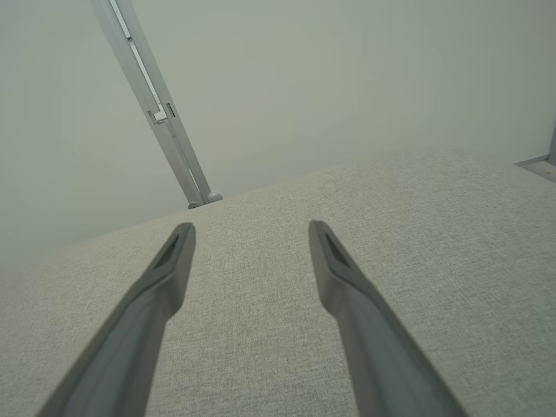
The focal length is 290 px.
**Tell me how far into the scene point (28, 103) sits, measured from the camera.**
22.0 in.

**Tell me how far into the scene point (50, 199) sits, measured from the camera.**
27.2 in.

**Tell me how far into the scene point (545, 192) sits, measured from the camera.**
12.9 in.

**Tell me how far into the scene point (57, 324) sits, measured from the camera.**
11.5 in.

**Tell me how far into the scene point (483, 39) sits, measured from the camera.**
26.4 in.

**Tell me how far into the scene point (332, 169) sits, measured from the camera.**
18.1 in.

